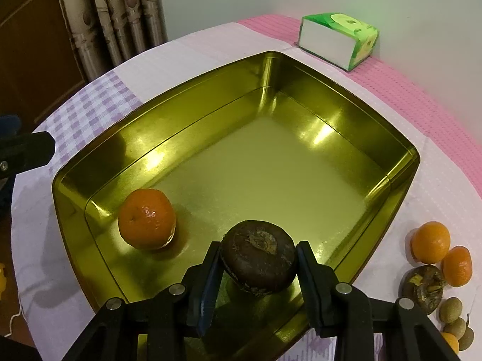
The breadth of the dark brown round fruit at column 259, row 259 is about 33 mm.
The vector from the cloth at column 222, row 47 to the dark brown round fruit at column 259, row 259 has a length of 314 mm.
Between the dark brown round fruit at column 259, row 259 and the cloth at column 222, row 47, the more distant from the lens is the cloth.
